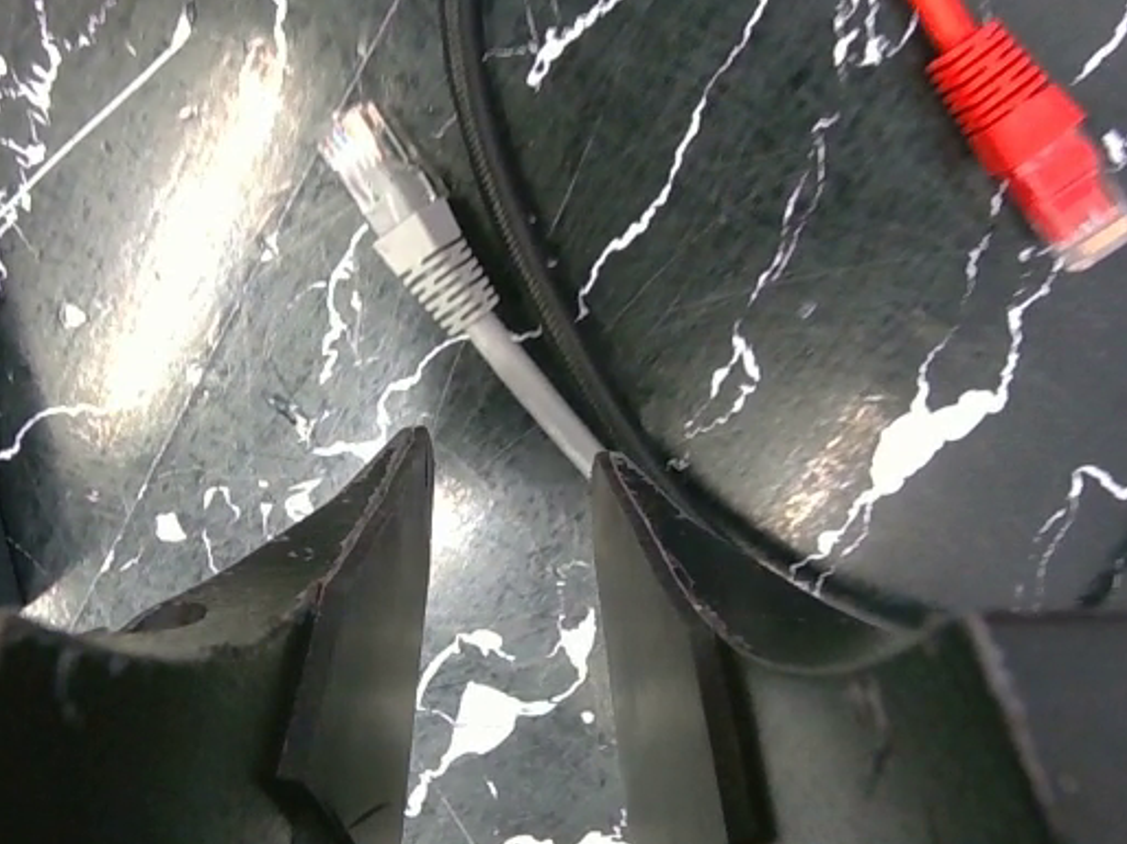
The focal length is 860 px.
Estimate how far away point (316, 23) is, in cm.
15.4
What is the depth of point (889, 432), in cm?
16.4
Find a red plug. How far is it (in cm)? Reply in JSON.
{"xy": [1022, 126], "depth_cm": 13.9}
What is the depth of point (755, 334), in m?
0.161
